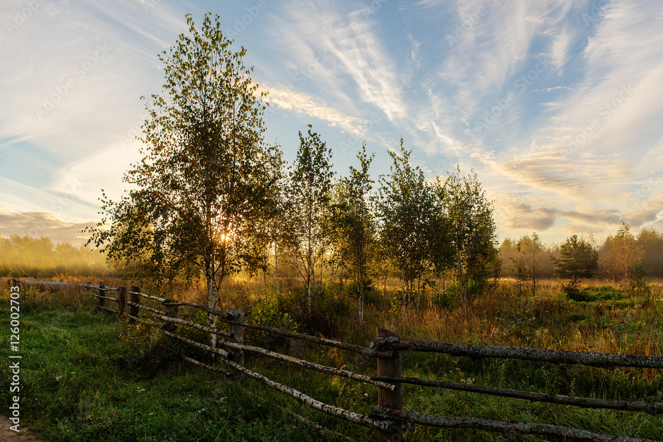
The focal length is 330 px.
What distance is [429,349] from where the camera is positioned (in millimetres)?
3656

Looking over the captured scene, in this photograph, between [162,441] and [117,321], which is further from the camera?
[117,321]

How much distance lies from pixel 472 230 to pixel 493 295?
4312mm

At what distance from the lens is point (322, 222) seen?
14.9 meters

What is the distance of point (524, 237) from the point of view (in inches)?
3009

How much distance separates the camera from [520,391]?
3.42 m

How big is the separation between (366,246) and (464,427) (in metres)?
11.5

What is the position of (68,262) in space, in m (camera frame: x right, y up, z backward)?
(-32.62, -5.10, -40.56)

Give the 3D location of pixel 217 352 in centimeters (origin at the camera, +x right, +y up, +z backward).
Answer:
(-219, -254, -629)

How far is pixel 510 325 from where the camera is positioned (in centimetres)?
873

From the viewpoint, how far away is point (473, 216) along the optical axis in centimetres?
2131

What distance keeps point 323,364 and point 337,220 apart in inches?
298

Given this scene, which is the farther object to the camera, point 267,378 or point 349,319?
point 349,319

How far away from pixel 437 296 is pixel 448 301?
1880mm

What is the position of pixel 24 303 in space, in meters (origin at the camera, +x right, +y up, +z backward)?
(-12.08, -3.26, -12.88)

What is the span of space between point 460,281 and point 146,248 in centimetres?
1724

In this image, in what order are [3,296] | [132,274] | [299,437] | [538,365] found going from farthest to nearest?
[3,296] → [132,274] → [538,365] → [299,437]

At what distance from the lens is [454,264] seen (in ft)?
59.5

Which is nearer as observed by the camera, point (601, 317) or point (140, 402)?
point (140, 402)

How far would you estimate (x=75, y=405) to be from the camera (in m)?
5.19

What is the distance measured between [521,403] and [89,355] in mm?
8618

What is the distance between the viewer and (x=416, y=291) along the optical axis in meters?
16.9

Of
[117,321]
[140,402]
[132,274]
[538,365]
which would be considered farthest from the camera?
[117,321]
